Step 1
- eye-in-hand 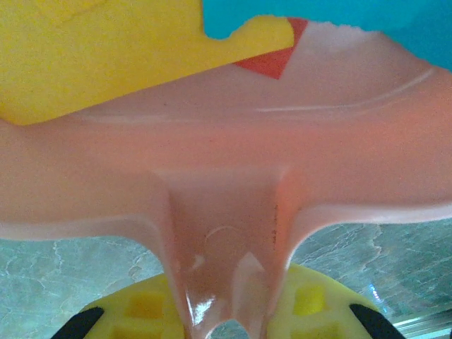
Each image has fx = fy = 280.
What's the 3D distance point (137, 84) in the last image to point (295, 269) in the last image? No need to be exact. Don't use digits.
six centimetres
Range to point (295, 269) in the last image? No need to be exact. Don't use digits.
eight centimetres
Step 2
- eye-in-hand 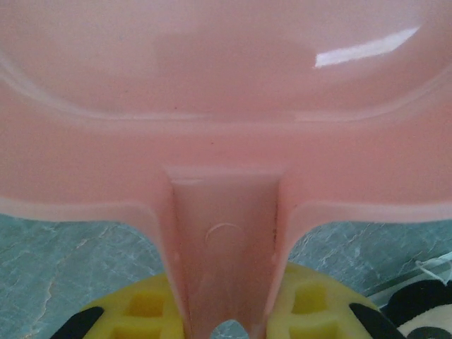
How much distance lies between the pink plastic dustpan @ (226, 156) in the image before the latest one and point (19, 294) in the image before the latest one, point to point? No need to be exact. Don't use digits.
fourteen centimetres
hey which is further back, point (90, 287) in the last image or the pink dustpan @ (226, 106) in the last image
point (90, 287) in the last image
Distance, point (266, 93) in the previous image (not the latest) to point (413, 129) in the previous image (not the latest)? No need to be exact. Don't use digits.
four centimetres
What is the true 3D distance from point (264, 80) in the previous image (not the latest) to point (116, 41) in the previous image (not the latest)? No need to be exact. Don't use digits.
three centimetres
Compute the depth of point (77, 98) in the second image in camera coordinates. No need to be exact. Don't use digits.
seven centimetres
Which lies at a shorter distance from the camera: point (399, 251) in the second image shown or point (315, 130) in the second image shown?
point (315, 130) in the second image shown
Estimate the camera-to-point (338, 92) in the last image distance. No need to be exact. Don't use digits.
seven centimetres
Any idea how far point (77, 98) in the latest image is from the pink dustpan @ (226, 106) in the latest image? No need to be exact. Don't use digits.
four centimetres
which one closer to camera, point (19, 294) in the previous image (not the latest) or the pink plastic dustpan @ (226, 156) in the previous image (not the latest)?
the pink plastic dustpan @ (226, 156) in the previous image (not the latest)
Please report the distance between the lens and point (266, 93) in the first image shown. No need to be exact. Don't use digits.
seven centimetres
